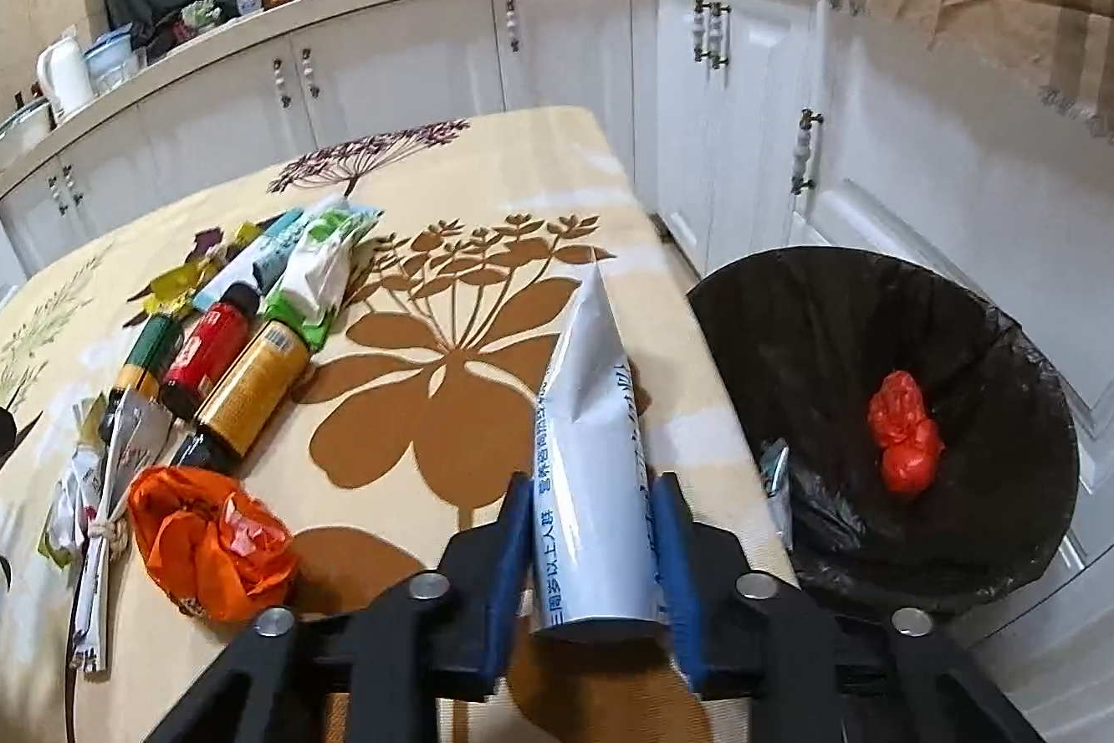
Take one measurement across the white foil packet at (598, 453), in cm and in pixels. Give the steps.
Physical size: about 2.4 cm
Edges: (535, 453), (642, 453)
Apparent size = 642 - 535 = 107 px
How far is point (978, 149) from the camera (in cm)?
33.0
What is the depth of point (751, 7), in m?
0.602
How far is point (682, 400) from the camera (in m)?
0.158
